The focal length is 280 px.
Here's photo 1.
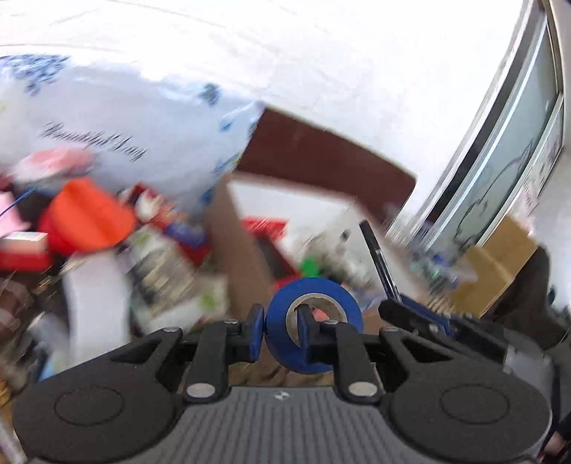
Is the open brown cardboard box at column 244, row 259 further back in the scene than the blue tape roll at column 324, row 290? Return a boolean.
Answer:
True
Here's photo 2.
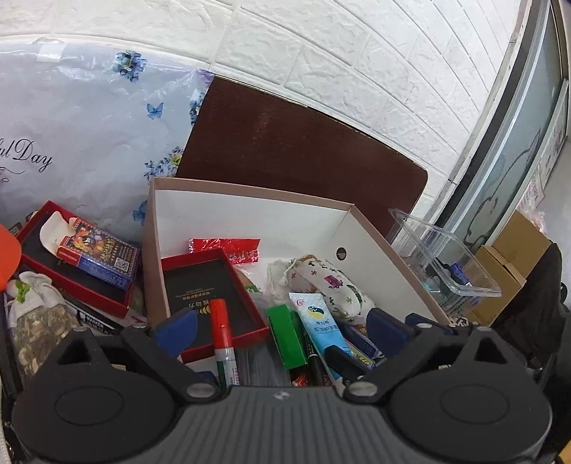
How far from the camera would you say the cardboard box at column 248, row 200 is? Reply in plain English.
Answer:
The cardboard box at column 248, row 200 sits about 33.5 cm away.
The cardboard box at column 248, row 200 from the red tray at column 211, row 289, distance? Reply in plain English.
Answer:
It comes to 11.7 cm.
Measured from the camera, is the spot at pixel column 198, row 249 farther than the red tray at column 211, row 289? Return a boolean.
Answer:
True
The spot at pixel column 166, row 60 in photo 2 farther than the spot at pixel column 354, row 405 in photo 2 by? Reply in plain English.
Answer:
by 17.3 cm
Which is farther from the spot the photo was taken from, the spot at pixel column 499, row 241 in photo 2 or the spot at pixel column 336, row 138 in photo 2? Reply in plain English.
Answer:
The more distant is the spot at pixel column 499, row 241 in photo 2.
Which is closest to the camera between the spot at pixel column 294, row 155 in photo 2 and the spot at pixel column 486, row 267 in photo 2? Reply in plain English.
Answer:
It's the spot at pixel column 294, row 155 in photo 2.
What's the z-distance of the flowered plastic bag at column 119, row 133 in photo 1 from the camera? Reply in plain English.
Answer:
I'd say 32.7 cm.
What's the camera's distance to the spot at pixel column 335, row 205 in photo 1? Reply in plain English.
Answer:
56.3 cm from the camera.
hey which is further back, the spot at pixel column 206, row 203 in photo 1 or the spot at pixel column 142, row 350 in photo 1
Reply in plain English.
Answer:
That would be the spot at pixel column 206, row 203 in photo 1.
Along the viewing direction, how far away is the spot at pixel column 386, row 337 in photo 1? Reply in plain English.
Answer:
Somewhere near 8.5 cm.
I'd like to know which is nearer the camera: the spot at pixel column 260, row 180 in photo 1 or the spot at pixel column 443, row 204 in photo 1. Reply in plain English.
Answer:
Pretty sure it's the spot at pixel column 260, row 180 in photo 1.
